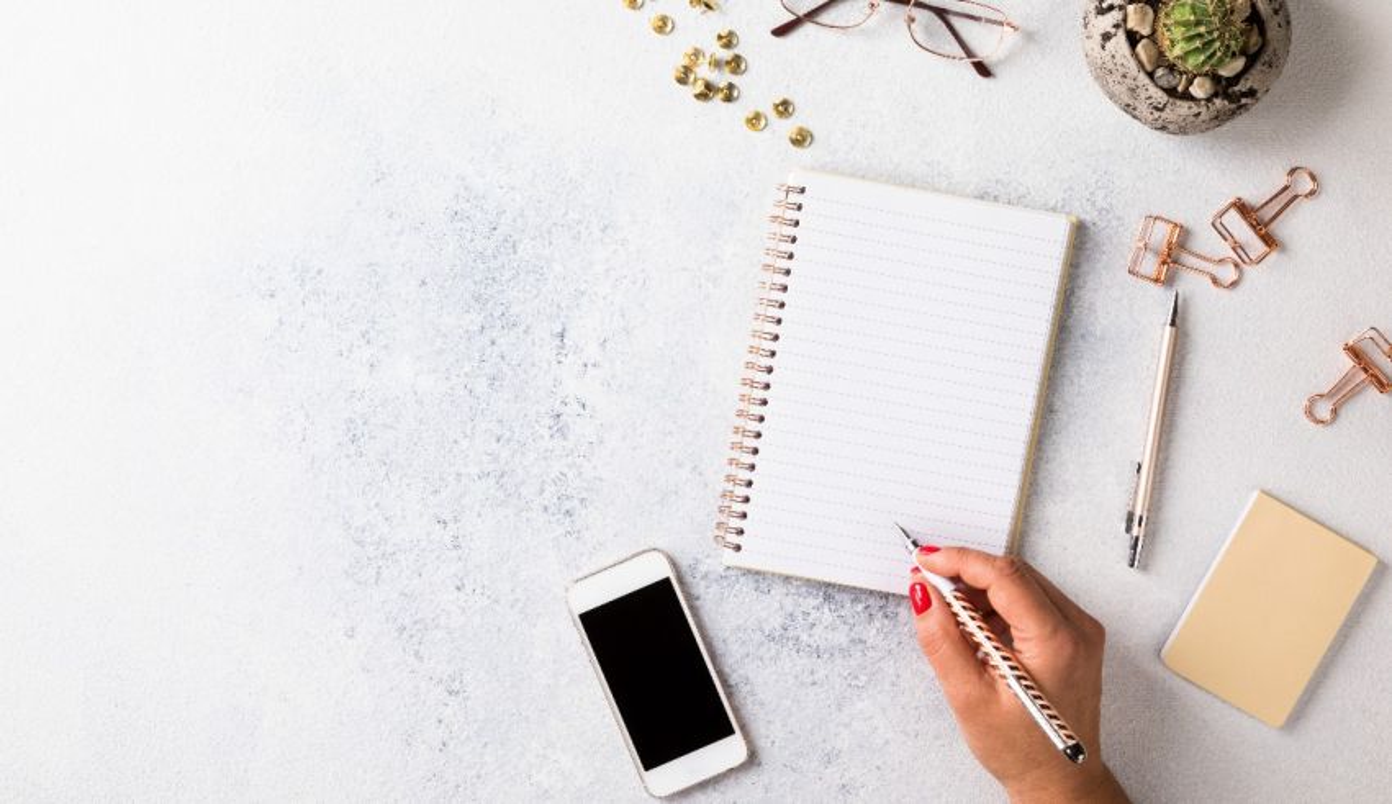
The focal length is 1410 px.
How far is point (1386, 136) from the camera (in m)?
0.75
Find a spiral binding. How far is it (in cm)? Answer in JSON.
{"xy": [759, 365], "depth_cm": 75.2}
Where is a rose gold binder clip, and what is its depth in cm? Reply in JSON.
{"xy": [1168, 254], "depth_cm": 74.9}
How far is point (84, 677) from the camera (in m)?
0.78
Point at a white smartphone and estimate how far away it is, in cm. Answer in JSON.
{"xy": [655, 672], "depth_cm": 76.2}
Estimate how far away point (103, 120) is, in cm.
76.8
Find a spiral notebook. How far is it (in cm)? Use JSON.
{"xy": [890, 379], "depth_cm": 75.2}
